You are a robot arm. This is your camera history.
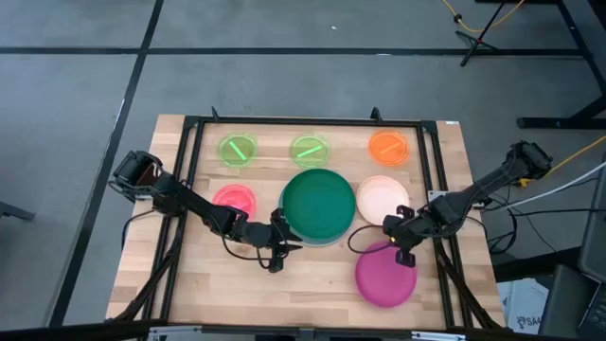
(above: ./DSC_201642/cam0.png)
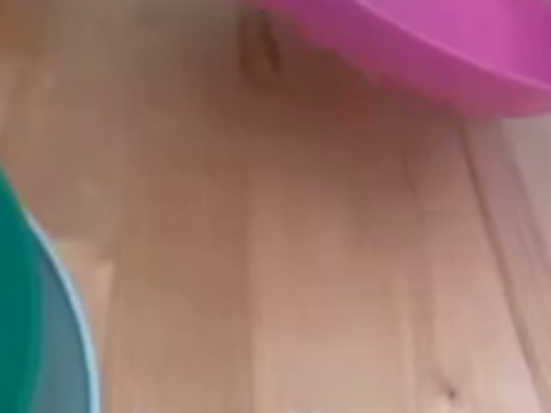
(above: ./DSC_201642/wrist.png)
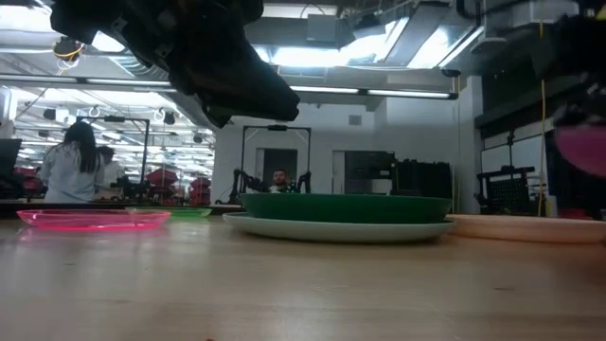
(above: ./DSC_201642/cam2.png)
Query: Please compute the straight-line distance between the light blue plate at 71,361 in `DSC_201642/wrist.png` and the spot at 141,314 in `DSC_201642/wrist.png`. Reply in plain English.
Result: The 3D distance between the light blue plate at 71,361 in `DSC_201642/wrist.png` and the spot at 141,314 in `DSC_201642/wrist.png` comes to 49 mm.
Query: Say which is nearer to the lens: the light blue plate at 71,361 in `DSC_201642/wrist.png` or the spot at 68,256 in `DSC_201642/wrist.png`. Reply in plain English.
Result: Depth-wise, of the light blue plate at 71,361 in `DSC_201642/wrist.png` and the spot at 68,256 in `DSC_201642/wrist.png`, the nearer is the light blue plate at 71,361 in `DSC_201642/wrist.png`.
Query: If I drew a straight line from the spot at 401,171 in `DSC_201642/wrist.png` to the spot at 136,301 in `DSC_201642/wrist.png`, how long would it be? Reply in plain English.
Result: The direct distance between the spot at 401,171 in `DSC_201642/wrist.png` and the spot at 136,301 in `DSC_201642/wrist.png` works out to 136 mm.
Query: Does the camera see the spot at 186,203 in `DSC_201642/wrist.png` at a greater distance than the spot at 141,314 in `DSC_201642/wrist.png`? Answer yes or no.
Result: Yes
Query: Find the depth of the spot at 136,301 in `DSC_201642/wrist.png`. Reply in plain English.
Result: The spot at 136,301 in `DSC_201642/wrist.png` sits 259 mm from the camera.
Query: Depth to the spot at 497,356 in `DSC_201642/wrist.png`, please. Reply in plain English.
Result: The distance between the lens and the spot at 497,356 in `DSC_201642/wrist.png` is 284 mm.
